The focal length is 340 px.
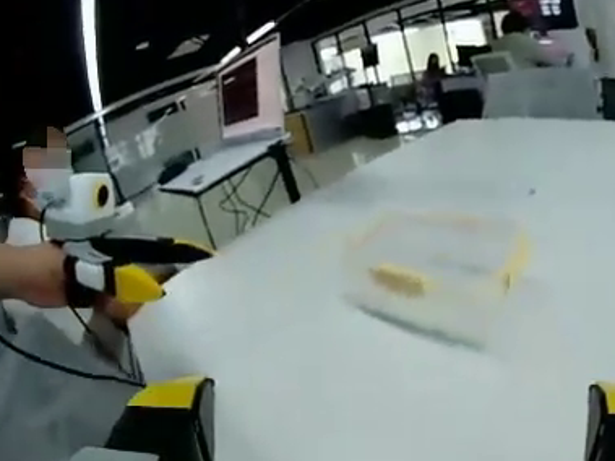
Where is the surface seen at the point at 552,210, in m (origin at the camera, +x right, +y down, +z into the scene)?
(0.345, -0.031, 0.401)

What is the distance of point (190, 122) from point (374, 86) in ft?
9.188

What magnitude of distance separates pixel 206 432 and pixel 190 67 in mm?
5933

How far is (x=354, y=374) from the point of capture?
11.44 inches

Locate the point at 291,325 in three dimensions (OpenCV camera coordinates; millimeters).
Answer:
(-22, 109, 392)

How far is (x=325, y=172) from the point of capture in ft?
12.857

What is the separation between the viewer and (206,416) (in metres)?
0.096

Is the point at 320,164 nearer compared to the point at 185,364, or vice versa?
the point at 185,364

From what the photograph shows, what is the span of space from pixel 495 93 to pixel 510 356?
128.6 cm

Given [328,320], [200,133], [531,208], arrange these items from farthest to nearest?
[200,133] → [531,208] → [328,320]

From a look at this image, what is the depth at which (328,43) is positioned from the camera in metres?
5.173

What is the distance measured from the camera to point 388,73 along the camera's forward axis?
15.698 feet

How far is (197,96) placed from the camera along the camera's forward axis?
4.838 meters

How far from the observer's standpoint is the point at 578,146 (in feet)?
1.918

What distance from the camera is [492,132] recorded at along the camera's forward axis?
0.878 metres

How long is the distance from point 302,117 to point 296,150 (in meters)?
0.479

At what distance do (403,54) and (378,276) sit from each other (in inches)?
205.17

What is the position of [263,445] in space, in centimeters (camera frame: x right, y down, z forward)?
(-4.7, 17.9, 25.1)

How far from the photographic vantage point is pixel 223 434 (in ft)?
0.904

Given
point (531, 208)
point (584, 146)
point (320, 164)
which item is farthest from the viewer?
point (320, 164)

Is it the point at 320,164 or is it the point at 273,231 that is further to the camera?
the point at 320,164

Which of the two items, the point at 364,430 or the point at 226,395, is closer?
the point at 364,430

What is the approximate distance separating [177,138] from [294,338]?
5154 millimetres
